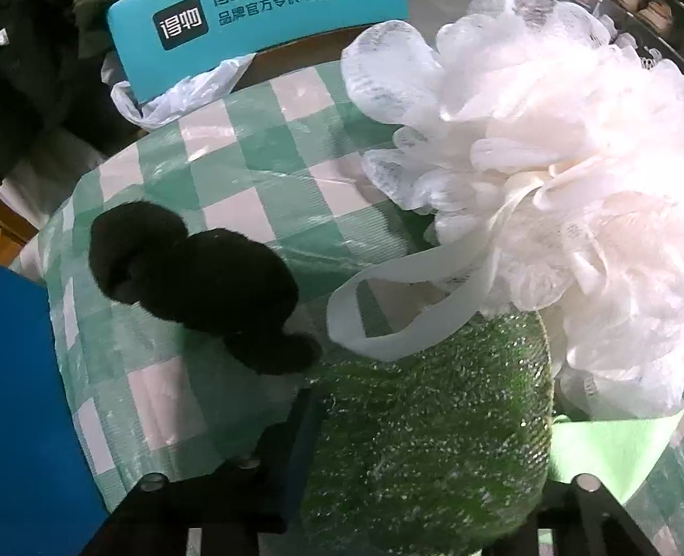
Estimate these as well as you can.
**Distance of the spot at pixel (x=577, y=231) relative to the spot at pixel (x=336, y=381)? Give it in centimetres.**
about 8.8 cm

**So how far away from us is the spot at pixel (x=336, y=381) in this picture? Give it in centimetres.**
about 10.8 cm

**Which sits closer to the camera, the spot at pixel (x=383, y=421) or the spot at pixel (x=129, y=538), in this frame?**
the spot at pixel (x=129, y=538)

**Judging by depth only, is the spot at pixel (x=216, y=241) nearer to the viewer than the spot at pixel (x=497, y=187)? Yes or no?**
no

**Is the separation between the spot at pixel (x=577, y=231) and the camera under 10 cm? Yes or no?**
yes

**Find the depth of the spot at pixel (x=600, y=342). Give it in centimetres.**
about 7.3 cm

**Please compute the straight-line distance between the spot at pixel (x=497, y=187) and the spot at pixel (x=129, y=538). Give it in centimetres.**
about 13.1 cm

